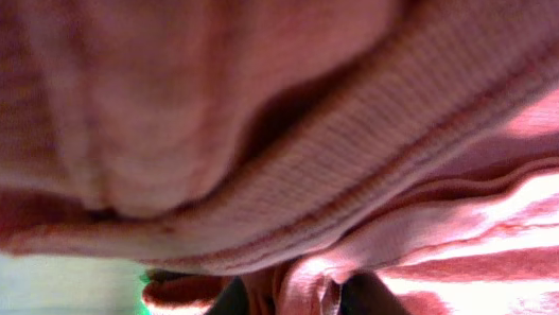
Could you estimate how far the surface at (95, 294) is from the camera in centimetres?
9.9 cm
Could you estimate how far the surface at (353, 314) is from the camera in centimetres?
6.8 cm
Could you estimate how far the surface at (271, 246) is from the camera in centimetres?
6.6 cm
